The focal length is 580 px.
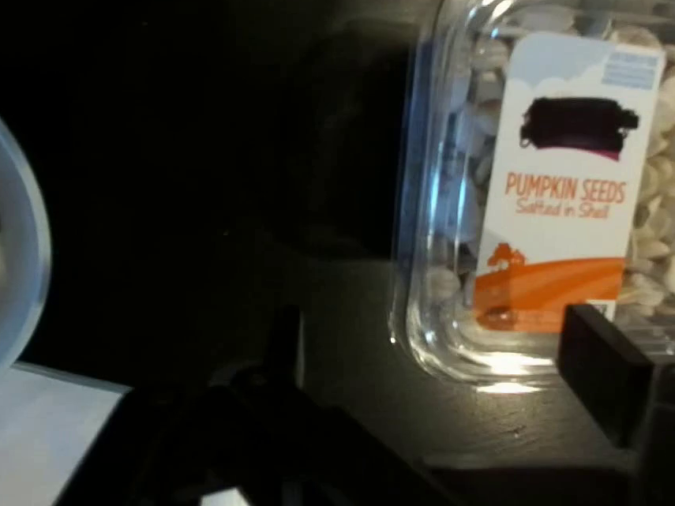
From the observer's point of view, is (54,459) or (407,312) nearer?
(407,312)

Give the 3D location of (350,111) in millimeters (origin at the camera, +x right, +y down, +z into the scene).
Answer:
(5, -55, 228)

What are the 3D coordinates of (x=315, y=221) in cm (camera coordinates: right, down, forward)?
(-0.9, -1.3, 23.6)

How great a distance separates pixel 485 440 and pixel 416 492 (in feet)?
0.729

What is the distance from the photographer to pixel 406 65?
228mm

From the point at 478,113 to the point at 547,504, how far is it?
120 mm

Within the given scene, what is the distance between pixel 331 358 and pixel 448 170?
11.0cm

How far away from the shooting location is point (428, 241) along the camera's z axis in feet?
0.600

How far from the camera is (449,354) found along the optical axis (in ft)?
0.634

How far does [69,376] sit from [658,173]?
0.777 feet

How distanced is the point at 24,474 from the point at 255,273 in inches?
4.88

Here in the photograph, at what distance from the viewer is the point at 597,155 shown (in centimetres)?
18.2

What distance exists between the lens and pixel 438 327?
0.621 ft

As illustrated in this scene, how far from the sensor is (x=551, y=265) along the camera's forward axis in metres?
0.189

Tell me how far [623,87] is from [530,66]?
31mm

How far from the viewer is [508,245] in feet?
0.605

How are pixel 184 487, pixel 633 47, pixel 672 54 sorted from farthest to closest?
pixel 672 54 > pixel 633 47 > pixel 184 487

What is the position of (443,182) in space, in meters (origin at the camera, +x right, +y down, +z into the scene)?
(0.033, -0.022, 0.179)

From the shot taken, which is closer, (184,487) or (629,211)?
(184,487)

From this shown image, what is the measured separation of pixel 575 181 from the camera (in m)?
0.183

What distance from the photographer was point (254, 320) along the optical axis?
0.241 m

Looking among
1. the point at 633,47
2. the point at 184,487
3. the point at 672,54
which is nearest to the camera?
the point at 184,487

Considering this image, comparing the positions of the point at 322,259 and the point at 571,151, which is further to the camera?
the point at 322,259
